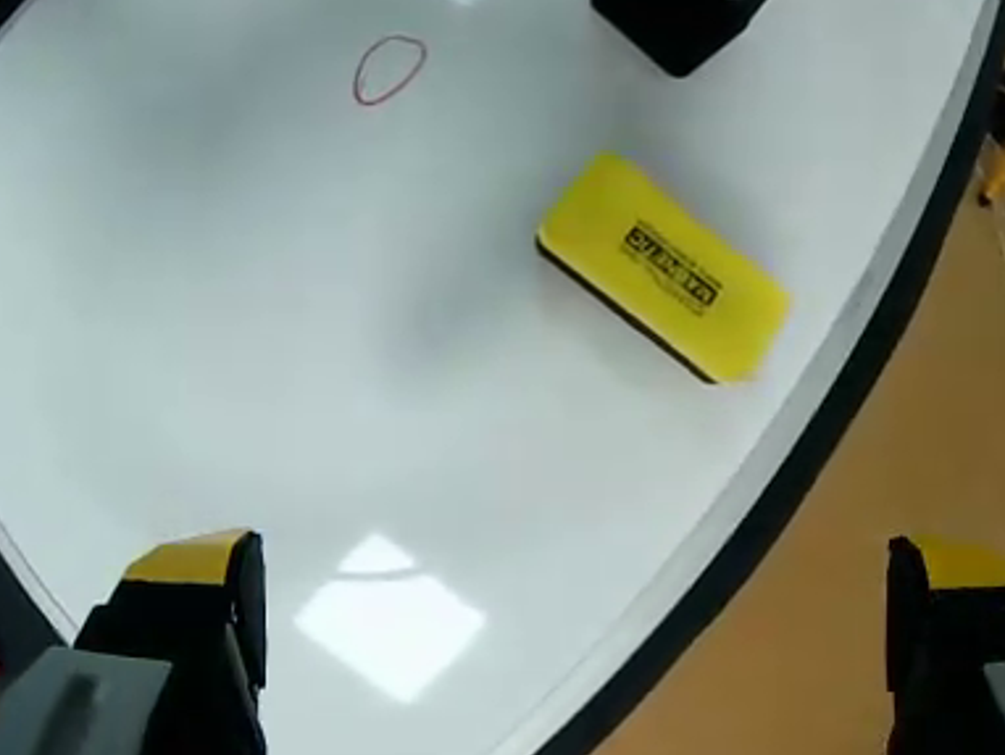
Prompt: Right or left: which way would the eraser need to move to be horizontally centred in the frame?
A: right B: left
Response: B: left

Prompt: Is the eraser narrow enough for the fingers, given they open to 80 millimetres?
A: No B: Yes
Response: B: Yes

